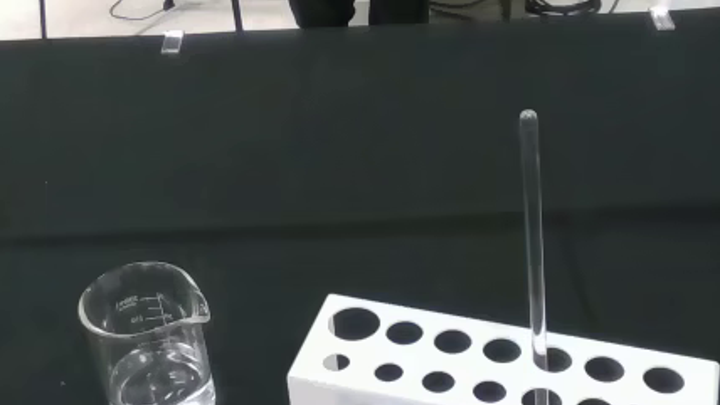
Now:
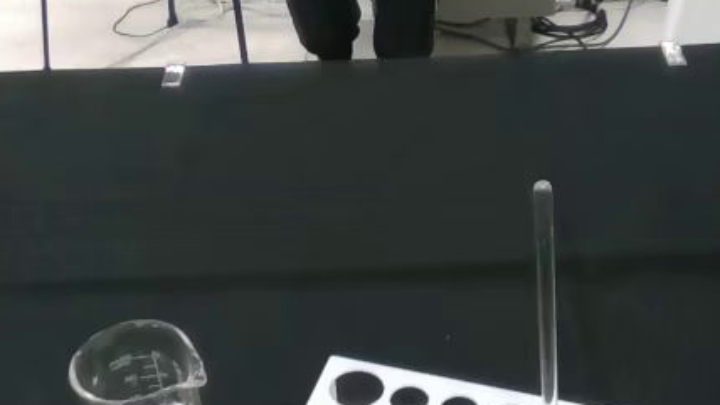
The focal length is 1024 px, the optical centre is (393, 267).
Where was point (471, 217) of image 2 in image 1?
[464, 173]
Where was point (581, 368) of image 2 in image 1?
[570, 310]
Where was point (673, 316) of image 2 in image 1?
[660, 263]
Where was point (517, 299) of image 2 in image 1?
[508, 249]
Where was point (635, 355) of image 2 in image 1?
[622, 299]
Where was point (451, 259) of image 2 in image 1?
[445, 212]
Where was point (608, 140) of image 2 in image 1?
[597, 99]
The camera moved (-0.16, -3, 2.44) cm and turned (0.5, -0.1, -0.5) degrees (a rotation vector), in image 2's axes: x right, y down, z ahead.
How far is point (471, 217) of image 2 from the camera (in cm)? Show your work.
Match in image 1: (464, 173)
Lens distortion: small
Corrected for the turn = (464, 173) rotated by (-0.5, 0.1, 0.5) degrees = (467, 183)
Shift in y = 183 - 217 = -34 px
Pixels from centre = 183 - 267 = -84 px
Depth = (focal length × move down - pixels from centre × move ahead) / shift = (1024 × (-3) - (-84) × 2.44) / (-34) = (-3072 - (-204.96)) / (-34) = -2867.04 / (-34) = 84.3 cm
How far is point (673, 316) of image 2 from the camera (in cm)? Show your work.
Match in image 1: (660, 263)
Lens distortion: small
Corrected for the turn = (660, 263) rotated by (-0.5, 0.1, 0.5) degrees = (662, 274)
Shift in y = 274 - 316 = -42 px
Pixels from centre = 274 - 267 = 7 px
Depth = (focal length × move down - pixels from centre × move ahead) / shift = (1024 × (-3) - 7 × 2.44) / (-42) = (-3072 - 17.08) / (-42) = -3089.08 / (-42) = 73.5 cm
